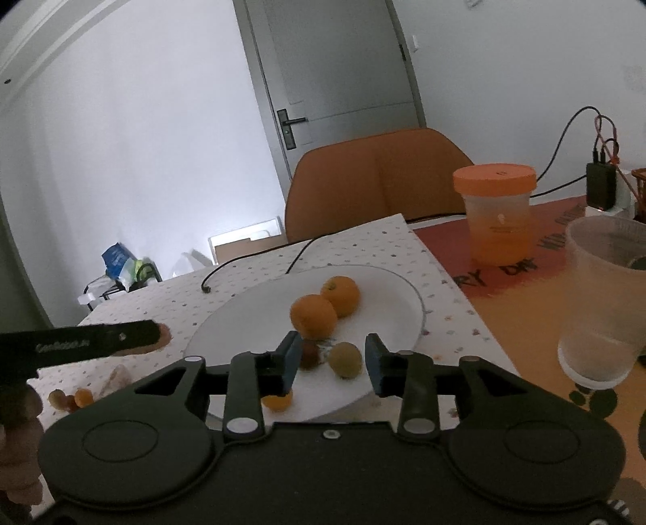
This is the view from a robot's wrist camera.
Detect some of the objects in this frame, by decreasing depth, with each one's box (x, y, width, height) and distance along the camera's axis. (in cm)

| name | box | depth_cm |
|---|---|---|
| blue plastic bag | [102, 243, 36, 47] | 157.3 |
| gray door | [246, 0, 174, 175] | 137.9 |
| brown chair | [285, 128, 188, 114] | 67.2 |
| white plate | [185, 265, 240, 159] | 29.5 |
| clear plastic cup | [463, 193, 68, 73] | 28.8 |
| plastic jar with orange lid | [453, 164, 84, 102] | 27.2 |
| orange fruit | [320, 276, 41, 42] | 27.2 |
| orange fruit | [290, 295, 47, 45] | 24.8 |
| brown round fruit | [300, 340, 20, 30] | 23.6 |
| brown round fruit | [327, 342, 35, 37] | 20.7 |
| orange fruit | [261, 390, 32, 22] | 18.7 |

